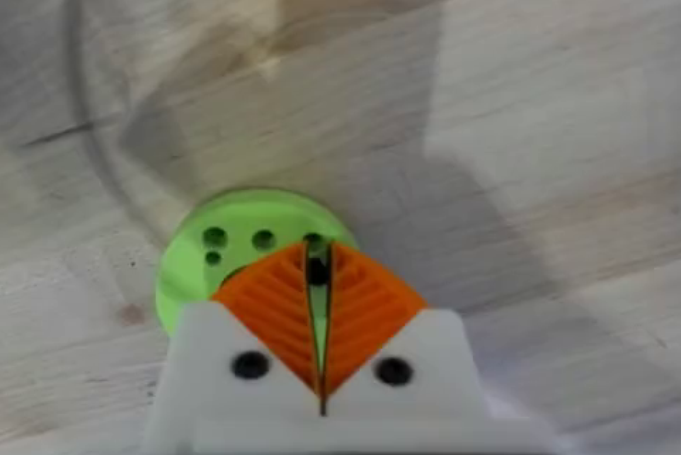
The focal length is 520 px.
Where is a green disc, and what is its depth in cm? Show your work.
Pixel: (239, 248)
Edge pixels: (154, 283), (322, 204)
Span in the image = √((322 − 154)² + (283 − 204)²) = 186 px
True span ≈ 7.5 cm
Distance from the camera = focal length × true span ÷ span in the image = 520 × 7.5 ÷ 186 = 21.0 cm
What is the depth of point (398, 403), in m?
0.093
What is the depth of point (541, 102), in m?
0.202
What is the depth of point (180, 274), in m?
0.207
